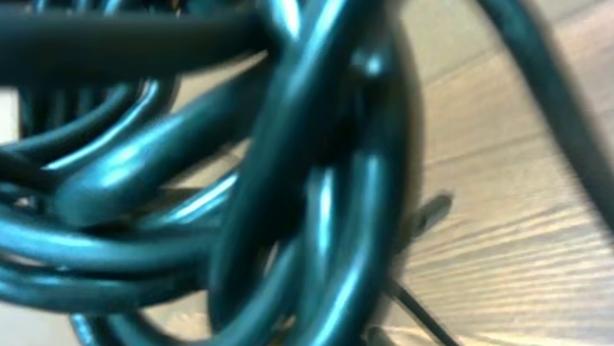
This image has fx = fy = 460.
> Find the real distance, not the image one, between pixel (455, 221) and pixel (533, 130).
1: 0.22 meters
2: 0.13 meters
2
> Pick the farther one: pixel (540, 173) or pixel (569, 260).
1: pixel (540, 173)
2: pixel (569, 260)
1
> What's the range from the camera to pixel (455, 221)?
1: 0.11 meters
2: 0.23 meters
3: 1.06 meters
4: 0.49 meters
4
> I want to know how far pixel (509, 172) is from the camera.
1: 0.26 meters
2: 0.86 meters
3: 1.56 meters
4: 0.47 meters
4
